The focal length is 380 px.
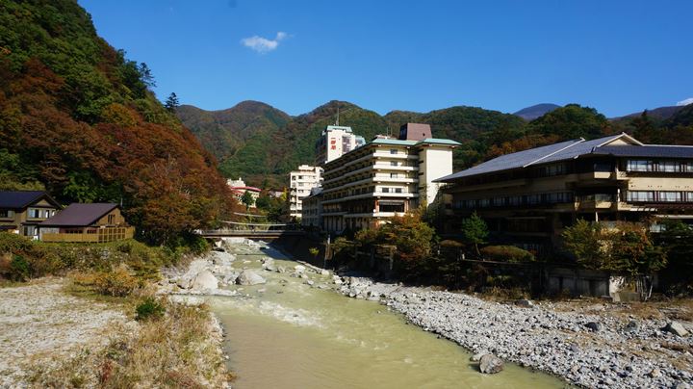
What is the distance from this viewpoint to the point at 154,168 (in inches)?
1698

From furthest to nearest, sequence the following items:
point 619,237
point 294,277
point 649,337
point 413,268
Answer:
1. point 294,277
2. point 413,268
3. point 619,237
4. point 649,337

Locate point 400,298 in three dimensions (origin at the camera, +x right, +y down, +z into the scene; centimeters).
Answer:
(414, 795, 2859)

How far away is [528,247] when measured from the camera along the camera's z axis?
29.0 metres

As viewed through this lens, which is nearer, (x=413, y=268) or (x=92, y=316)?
(x=92, y=316)

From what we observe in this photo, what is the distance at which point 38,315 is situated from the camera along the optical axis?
1784cm

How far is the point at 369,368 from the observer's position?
15.8m

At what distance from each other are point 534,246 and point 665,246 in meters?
7.76

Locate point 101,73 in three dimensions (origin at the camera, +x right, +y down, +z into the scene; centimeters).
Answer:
(-3685, -1817, 5650)

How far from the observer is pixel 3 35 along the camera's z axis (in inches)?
1877

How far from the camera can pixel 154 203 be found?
38312 millimetres

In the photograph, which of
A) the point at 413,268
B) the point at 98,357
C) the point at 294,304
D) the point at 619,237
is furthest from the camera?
the point at 413,268

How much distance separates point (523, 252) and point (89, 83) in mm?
54608

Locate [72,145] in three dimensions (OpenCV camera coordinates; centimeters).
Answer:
(-2814, -499, 3859)

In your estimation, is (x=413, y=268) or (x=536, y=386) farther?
(x=413, y=268)

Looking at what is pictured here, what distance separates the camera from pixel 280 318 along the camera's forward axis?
77.7 ft

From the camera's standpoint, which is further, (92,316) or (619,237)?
(619,237)

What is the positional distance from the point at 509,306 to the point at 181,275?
29.4 metres

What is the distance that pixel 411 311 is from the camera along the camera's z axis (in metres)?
24.9

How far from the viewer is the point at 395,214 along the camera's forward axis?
43469mm

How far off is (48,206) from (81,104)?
20.8m

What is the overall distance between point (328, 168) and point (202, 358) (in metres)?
56.0

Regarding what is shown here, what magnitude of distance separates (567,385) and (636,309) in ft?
35.2
